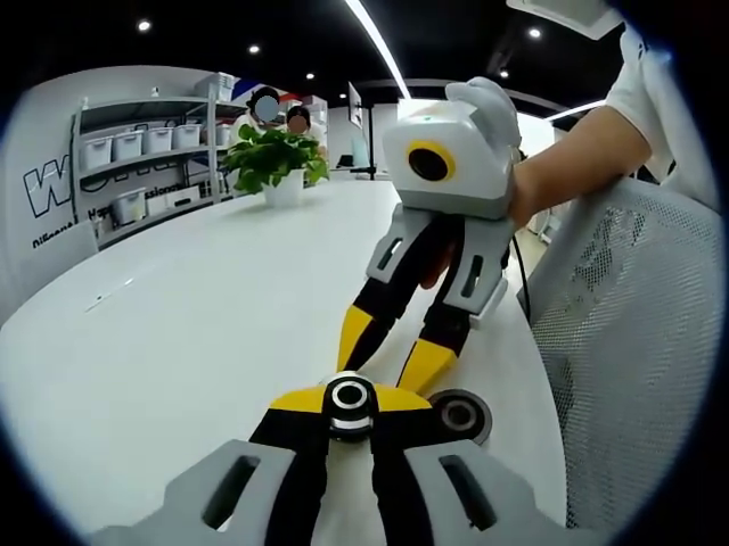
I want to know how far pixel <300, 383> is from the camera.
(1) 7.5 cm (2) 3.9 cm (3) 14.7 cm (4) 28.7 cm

3

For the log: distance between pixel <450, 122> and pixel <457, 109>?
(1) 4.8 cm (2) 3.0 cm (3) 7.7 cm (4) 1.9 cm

4

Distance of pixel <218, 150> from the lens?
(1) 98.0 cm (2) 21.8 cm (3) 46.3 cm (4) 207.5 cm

4

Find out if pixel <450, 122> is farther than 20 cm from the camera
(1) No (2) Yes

1

